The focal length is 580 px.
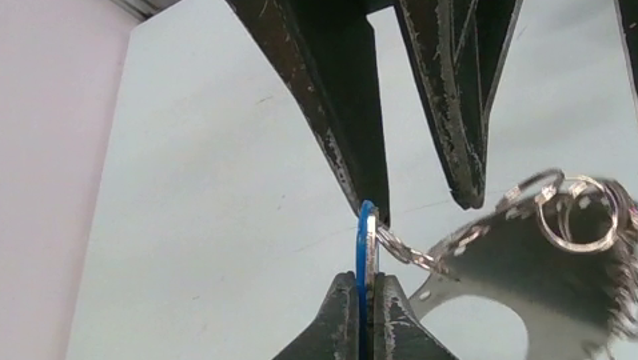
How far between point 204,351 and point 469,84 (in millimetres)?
516

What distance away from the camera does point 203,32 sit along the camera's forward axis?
2.737 ft

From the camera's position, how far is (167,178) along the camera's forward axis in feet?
2.48

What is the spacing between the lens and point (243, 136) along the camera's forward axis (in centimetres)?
69.3

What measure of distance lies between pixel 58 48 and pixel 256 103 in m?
0.35

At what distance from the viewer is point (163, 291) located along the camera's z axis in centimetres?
67.7

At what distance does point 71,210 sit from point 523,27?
634 millimetres

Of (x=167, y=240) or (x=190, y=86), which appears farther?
(x=190, y=86)

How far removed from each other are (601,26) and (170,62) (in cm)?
59.9

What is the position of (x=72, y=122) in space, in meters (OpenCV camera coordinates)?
(-0.346, -0.081, 0.858)

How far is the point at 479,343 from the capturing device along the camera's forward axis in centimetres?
41.7

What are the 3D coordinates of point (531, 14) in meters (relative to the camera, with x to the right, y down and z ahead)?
(0.191, -0.148, 0.505)

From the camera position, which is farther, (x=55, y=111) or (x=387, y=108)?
(x=55, y=111)

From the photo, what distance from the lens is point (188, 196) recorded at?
716 millimetres

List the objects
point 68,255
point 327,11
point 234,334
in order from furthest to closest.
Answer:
point 68,255, point 234,334, point 327,11

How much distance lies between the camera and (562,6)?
0.49 metres

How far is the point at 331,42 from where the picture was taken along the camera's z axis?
0.16m

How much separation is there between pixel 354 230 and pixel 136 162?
40.4 cm

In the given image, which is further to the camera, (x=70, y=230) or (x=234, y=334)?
(x=70, y=230)

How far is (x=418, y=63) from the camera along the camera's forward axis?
14.0cm

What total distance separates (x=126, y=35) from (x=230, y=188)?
1.435 ft

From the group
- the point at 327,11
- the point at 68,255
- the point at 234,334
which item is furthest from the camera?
the point at 68,255

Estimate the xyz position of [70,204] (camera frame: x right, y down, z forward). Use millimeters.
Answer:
(-338, 35, 820)
